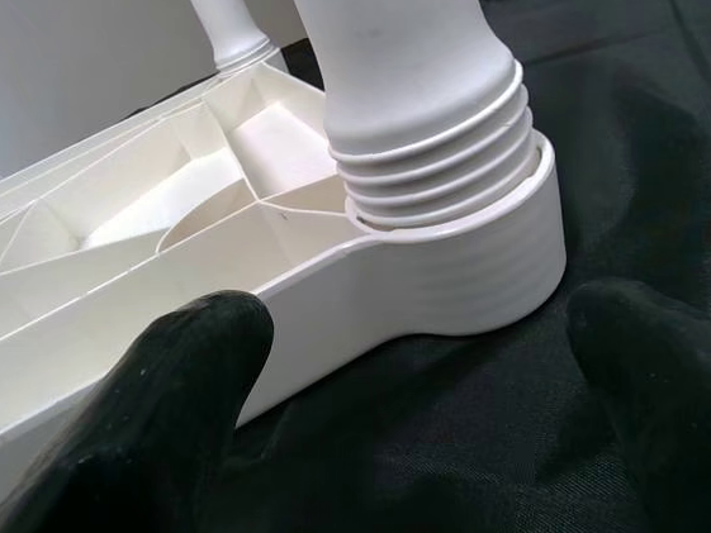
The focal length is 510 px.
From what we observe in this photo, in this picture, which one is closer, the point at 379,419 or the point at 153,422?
the point at 153,422

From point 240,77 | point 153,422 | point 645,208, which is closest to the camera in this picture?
point 153,422

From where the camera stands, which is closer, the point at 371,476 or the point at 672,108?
the point at 371,476

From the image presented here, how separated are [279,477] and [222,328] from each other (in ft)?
0.210

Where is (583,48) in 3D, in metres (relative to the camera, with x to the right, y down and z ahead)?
(0.118, -0.113, 0.259)

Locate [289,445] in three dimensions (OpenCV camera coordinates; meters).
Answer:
(-0.017, 0.048, 0.138)

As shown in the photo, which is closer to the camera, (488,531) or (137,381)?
(137,381)

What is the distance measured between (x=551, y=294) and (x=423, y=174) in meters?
0.058

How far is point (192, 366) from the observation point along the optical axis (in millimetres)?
72

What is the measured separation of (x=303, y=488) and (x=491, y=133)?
0.308 feet

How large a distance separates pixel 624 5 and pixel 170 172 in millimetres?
291

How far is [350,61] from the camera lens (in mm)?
107

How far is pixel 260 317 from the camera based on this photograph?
98 millimetres

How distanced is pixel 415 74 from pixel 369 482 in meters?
0.092

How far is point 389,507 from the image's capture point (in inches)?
4.49

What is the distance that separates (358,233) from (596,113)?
13.4 cm

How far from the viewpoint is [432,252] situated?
0.392 ft

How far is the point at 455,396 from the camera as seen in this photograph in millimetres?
130

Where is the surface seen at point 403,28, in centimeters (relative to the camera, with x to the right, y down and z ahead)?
(1.0, -4.8, 10.1)

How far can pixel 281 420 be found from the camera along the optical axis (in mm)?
147

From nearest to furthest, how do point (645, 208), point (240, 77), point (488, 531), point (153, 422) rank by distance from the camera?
point (153, 422)
point (488, 531)
point (645, 208)
point (240, 77)

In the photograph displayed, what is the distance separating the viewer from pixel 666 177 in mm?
159

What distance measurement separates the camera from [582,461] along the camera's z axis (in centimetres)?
10.4
